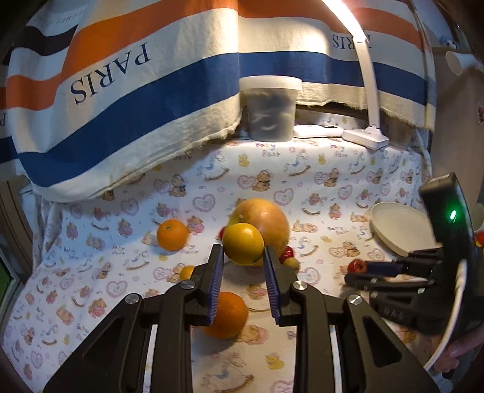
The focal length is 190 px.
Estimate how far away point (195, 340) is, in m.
0.15
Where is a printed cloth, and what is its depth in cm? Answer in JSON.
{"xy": [109, 89], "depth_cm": 16.6}
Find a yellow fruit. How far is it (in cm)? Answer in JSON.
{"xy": [242, 242], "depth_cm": 11.6}
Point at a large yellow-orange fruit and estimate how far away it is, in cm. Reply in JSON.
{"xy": [261, 213], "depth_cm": 20.8}
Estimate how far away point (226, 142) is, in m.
0.28
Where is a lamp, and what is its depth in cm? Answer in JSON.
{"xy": [370, 137], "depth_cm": 28.2}
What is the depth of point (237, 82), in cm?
22.8
